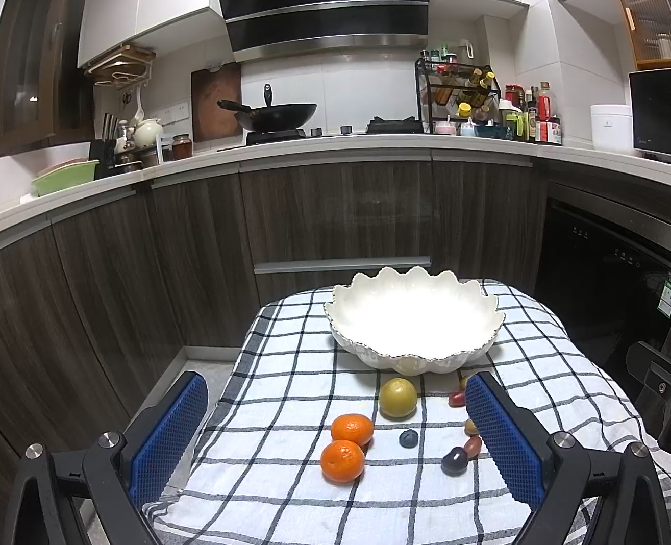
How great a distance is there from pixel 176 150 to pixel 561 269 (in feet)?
5.482

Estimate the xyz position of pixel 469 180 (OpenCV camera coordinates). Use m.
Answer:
(0.413, -0.287, 0.882)

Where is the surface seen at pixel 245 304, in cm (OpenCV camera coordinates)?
(-32.5, 11.5, 109.3)

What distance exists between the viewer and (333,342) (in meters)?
0.509

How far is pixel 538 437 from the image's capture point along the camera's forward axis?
64 mm

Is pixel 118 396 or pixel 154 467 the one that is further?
pixel 118 396

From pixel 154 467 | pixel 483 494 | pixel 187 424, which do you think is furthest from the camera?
pixel 483 494

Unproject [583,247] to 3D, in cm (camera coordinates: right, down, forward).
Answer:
(68.6, -7.8, 66.7)

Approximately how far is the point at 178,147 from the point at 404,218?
1132mm

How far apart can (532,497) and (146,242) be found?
1.171 meters

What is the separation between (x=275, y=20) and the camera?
1.019 meters

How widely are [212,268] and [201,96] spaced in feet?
3.046

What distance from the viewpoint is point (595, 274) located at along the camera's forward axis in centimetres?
61.8

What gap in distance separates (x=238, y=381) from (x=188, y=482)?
178 millimetres

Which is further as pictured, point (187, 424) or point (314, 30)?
point (314, 30)

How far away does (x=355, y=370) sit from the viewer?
0.441m

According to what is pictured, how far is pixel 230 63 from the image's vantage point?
3.990 ft

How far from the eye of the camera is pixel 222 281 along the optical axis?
1.059m

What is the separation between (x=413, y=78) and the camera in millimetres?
1229

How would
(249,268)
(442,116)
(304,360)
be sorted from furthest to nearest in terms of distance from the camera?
(442,116) → (249,268) → (304,360)

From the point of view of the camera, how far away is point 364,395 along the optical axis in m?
0.393

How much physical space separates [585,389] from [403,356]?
279mm

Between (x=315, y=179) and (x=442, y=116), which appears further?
(x=442, y=116)
